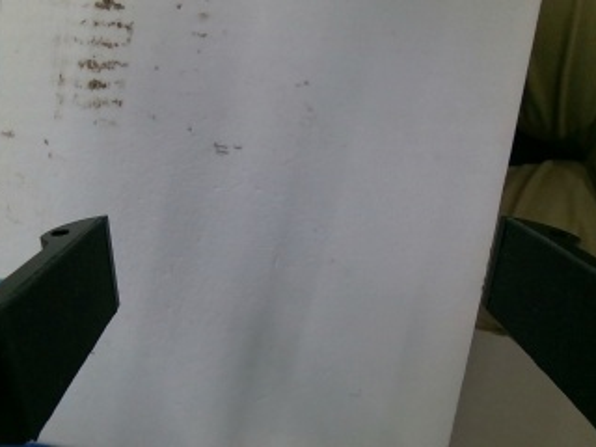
Based on this photo, what's the distance between the point at (x=583, y=116) and the point at (x=520, y=241)?
Options: 374 millimetres | 193 millimetres
374 millimetres
Based on this photo, what's the distance between the point at (x=170, y=321) and the point at (x=365, y=354)?
Options: 117 millimetres | 246 millimetres | 27 millimetres | 56 millimetres
117 millimetres
Based on this photo, what's the distance between the point at (x=140, y=82) and the point at (x=123, y=90)?
11 millimetres
Check if the point at (x=170, y=321) is closer to camera than the point at (x=479, y=414).
Options: No | Yes
Yes
What's the depth to the point at (x=140, y=82)?
Options: 447 millimetres | 224 millimetres
224 millimetres
What is the depth value of the point at (x=365, y=354)?
Options: 529 millimetres | 242 millimetres | 111 millimetres | 1157 millimetres
242 millimetres
Out of the point at (x=520, y=241) and the point at (x=123, y=90), which is closer in?
Options: the point at (x=520, y=241) | the point at (x=123, y=90)
the point at (x=520, y=241)
